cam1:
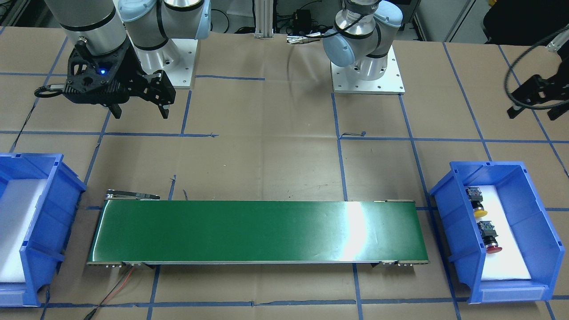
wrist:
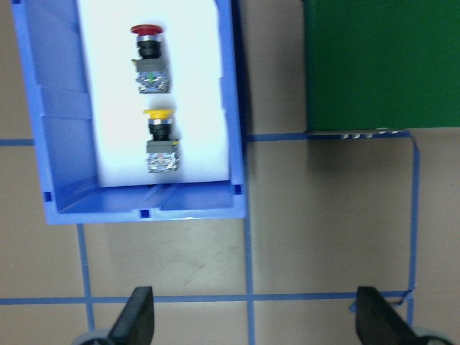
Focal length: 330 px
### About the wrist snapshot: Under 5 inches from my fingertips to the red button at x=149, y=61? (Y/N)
N

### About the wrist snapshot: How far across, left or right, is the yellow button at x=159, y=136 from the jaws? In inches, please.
4.0 inches to the left

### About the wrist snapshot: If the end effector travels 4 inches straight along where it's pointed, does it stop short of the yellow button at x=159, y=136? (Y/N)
Y

